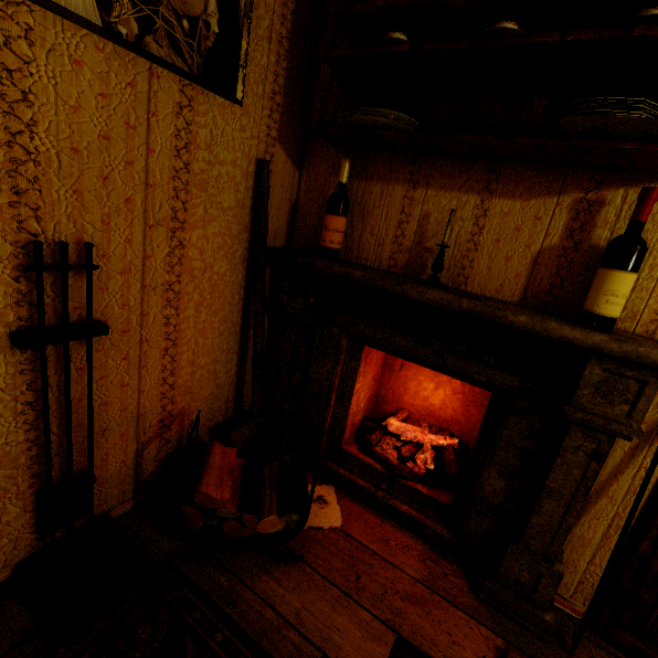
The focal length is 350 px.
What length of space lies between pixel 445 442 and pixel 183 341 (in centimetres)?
156

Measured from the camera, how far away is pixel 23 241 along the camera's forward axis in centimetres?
98

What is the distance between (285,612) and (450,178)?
186 centimetres

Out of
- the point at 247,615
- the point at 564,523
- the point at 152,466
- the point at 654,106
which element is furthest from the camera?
the point at 152,466

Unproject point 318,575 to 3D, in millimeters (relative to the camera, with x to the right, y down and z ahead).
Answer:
(-46, 1038, 1505)

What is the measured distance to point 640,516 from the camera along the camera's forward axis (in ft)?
4.71

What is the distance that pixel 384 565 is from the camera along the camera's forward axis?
5.29 feet

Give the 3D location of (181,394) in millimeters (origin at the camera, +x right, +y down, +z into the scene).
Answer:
(-702, 310, 1673)

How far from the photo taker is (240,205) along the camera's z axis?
1.61m

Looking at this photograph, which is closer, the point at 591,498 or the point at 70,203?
the point at 70,203

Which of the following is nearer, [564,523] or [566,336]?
[566,336]

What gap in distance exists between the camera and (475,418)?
2.14 m

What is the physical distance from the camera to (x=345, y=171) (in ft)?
5.36

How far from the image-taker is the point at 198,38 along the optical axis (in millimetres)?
1207

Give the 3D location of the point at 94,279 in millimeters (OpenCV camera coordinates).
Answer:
(-793, -167, 1177)

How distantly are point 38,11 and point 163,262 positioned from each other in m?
0.74

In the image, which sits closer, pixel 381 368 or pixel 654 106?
pixel 654 106

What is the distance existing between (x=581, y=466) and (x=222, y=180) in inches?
71.0

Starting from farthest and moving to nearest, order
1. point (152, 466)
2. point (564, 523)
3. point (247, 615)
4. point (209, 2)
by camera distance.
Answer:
point (152, 466), point (564, 523), point (247, 615), point (209, 2)

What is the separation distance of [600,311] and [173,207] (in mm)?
1571

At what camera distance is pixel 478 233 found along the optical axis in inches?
59.2

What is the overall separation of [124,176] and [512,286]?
151cm

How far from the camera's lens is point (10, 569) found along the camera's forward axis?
1.25 m
